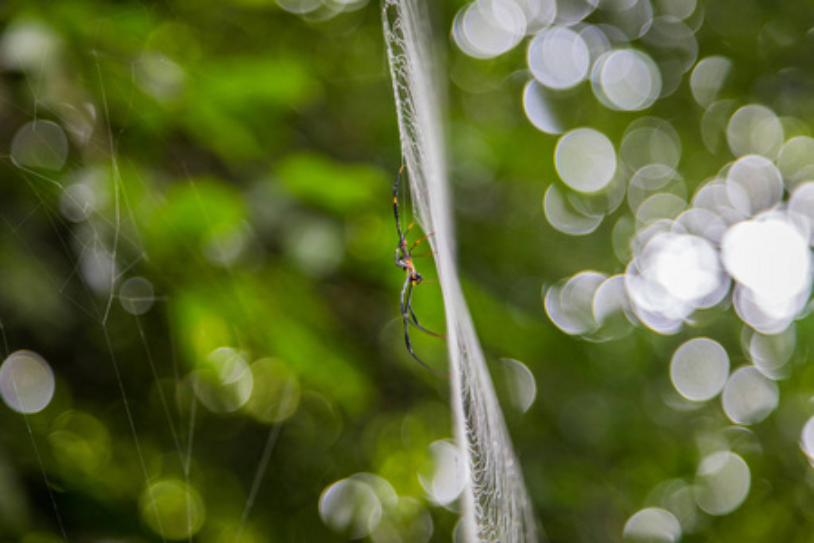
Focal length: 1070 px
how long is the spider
about 63 millimeters

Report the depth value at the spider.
about 336 millimeters

